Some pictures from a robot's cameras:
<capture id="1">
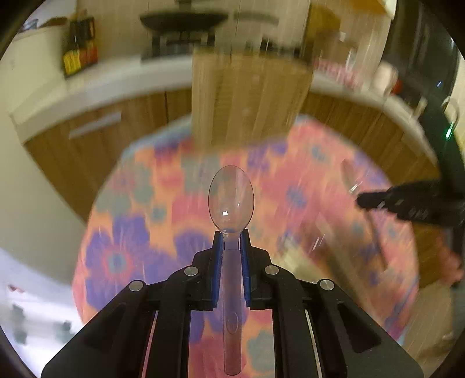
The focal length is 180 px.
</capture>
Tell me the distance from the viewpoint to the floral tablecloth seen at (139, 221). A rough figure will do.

0.19 m

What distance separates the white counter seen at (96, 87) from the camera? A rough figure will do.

0.22 m

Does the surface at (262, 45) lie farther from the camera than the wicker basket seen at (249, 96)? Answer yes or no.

yes

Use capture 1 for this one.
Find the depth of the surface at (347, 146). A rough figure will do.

0.37 m

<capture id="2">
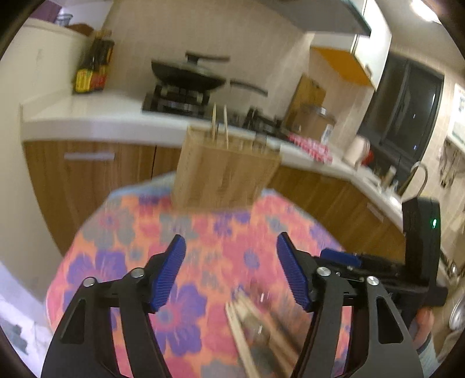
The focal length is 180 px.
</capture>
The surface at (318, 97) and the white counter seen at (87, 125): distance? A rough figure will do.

1.47 m

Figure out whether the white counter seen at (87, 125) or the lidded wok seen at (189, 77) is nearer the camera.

the white counter

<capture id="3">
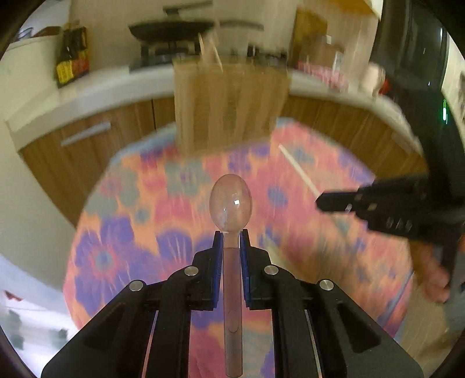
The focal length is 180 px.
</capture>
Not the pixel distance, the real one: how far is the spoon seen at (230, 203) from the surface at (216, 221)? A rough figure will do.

0.02 m

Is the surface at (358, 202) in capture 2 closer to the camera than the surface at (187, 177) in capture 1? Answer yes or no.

no

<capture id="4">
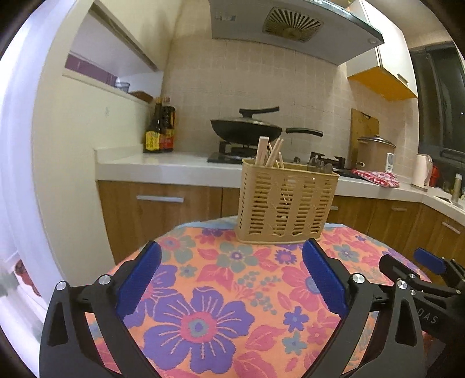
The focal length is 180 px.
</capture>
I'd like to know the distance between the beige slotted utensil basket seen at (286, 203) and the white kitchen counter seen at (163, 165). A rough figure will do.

0.32 m

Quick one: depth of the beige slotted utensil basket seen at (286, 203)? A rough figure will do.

0.30 m

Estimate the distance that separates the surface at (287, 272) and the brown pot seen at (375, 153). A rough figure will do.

0.98 m

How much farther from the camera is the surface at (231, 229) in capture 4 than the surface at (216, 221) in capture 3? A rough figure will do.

0.23 m

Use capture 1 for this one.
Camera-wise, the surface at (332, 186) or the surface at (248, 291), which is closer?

the surface at (248, 291)

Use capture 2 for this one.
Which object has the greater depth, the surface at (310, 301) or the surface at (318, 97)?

the surface at (318, 97)

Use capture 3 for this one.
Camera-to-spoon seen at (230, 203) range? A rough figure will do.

0.15 m

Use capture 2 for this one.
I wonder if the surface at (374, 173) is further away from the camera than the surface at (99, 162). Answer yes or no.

yes

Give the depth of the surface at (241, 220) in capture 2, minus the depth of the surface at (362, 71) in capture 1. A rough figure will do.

-0.50 m

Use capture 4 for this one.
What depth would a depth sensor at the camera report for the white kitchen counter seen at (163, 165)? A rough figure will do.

0.44 m

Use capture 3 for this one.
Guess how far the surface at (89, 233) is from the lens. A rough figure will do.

0.17 m

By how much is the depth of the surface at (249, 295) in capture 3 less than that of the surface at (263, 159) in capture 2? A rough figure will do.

0.25 m

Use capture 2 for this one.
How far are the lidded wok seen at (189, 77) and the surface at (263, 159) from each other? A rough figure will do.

0.41 m

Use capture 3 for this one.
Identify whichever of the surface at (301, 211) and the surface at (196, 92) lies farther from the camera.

the surface at (301, 211)

